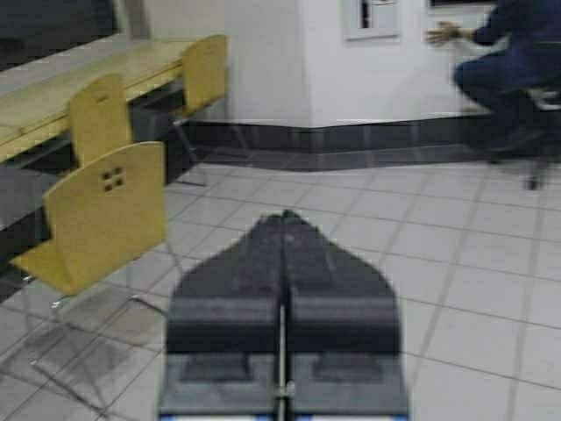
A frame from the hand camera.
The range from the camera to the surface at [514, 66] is 2.5 m.
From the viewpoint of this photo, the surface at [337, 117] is 3.1 m away.
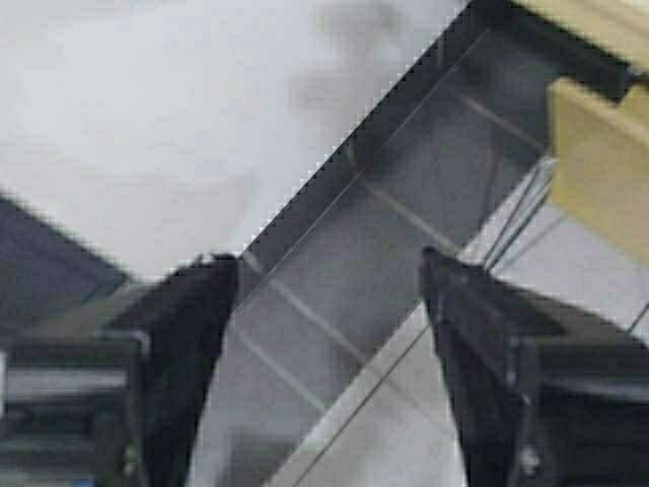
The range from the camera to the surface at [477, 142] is 1.3 m.
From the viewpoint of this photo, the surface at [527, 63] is 1.4 m away.
